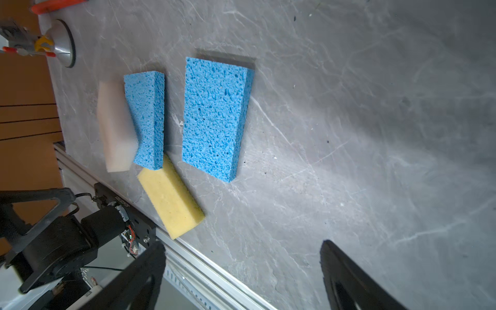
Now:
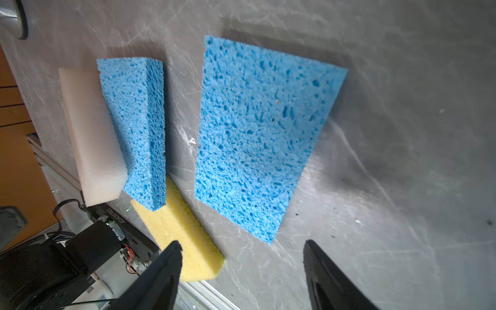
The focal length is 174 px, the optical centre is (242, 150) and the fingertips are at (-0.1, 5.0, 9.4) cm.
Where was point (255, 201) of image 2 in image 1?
[216, 152]
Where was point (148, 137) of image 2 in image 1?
[153, 118]
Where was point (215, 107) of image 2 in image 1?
[192, 95]
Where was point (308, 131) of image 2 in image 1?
[236, 101]
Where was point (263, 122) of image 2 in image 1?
[216, 100]
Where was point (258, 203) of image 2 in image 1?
[218, 153]
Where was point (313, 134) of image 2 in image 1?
[239, 102]
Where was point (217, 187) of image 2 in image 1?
[195, 148]
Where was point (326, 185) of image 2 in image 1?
[256, 137]
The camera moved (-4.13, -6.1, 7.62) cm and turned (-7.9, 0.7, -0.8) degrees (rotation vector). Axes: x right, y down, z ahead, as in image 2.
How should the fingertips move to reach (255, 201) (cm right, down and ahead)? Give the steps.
In image 1: (216, 152)
Lens distortion: small
Without the rotation = (216, 152) rotated by (7.9, -0.7, 0.8) degrees = (214, 127)
Shift in y = 127 - 201 = -74 px
Pixels from centre = 127 - 150 = -23 px
Depth = (focal length × move down - pixels from centre × move ahead) / shift = (174 × (-6.1) - (-23) × 7.62) / (-74) = (-1061.4 - (-175.26)) / (-74) = -886.14 / (-74) = 12.0 cm
Right of the camera ≈ 0.9 cm
Down from the camera ≈ 3.3 cm
From the fingertips = (right, down, depth) - fingertips = (0.9, 3.3, 12.0) - (-0.1, 5.0, 9.4) = (1.0, -1.7, 2.6) cm
Would closing now pinch that exact spot? no
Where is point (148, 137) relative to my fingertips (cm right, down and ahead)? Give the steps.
In image 1: (153, 118)
Lens distortion: small
Without the rotation = (153, 118) rotated by (7.9, -0.7, 0.8) degrees = (148, 91)
Shift in y = 91 - 137 = -46 px
Pixels from centre = 91 - 150 = -59 px
Depth = (focal length × move down - pixels from centre × move ahead) / shift = (174 × (-6.1) - (-59) × 7.62) / (-46) = (-1061.4 - (-449.58)) / (-46) = -611.82 / (-46) = 13.3 cm
Right of the camera = (x - centre x) × depth / focal length = (148 - 242) × 13.3 / 174 = -7.2 cm
Down from the camera = (y - centre y) × depth / focal length = (137 - 150) × 13.3 / 174 = -1.0 cm
From the fingertips = (right, down, depth) - fingertips = (-7.2, -1.0, 13.3) - (-0.1, 5.0, 9.4) = (-7.1, -6.0, 3.9) cm
Would closing now pinch that exact spot? no
